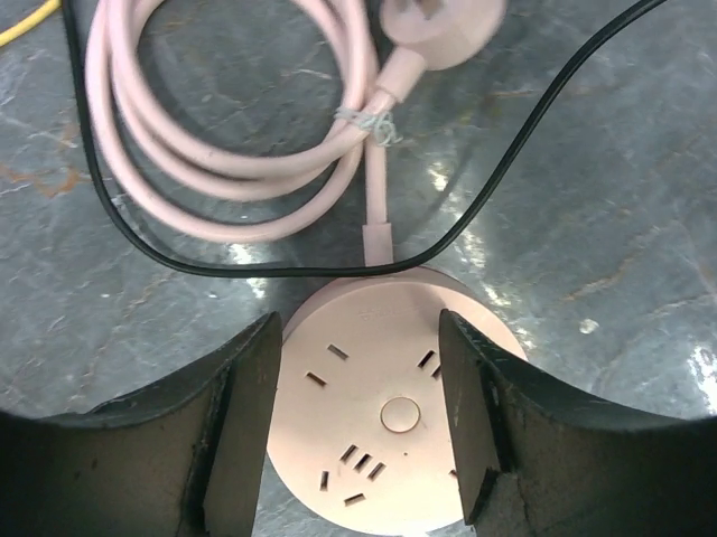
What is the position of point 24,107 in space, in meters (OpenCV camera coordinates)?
(-0.123, -0.059, 0.157)

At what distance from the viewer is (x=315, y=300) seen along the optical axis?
0.541ft

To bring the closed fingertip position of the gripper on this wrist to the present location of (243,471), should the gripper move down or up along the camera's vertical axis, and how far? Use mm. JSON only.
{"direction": "down", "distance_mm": 29}

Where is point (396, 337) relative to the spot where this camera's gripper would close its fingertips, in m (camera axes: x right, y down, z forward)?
(0.012, 0.005, 0.004)

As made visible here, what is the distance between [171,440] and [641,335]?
0.193 meters

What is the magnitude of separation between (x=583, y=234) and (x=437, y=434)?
9.9cm

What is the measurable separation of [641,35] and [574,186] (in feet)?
0.194

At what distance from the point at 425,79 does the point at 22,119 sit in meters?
0.147

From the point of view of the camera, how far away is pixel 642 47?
0.534 ft

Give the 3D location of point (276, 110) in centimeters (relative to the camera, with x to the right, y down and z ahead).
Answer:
(-3.3, -5.9, 16.1)

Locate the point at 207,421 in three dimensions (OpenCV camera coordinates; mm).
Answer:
(-29, 28, 80)

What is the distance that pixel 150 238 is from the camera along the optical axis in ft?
0.555

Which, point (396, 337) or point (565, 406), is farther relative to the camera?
point (396, 337)

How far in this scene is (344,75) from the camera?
15.7cm

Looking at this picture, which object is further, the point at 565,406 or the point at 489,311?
the point at 489,311

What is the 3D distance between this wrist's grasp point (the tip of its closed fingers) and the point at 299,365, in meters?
0.025

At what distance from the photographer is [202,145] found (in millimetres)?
152

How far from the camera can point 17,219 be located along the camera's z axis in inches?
6.50

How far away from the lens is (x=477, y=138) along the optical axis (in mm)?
167

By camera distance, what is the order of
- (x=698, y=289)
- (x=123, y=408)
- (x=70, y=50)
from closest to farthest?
(x=123, y=408)
(x=70, y=50)
(x=698, y=289)

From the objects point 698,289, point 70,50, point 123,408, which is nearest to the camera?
point 123,408

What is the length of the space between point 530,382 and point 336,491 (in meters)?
0.106

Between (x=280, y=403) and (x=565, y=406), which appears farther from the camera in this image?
(x=280, y=403)

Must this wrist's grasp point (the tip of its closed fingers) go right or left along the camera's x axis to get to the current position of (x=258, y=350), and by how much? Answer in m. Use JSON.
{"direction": "left", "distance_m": 0.027}

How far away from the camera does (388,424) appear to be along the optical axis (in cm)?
15.9

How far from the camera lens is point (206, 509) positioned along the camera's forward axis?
7.8 centimetres

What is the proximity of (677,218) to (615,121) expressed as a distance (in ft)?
0.160
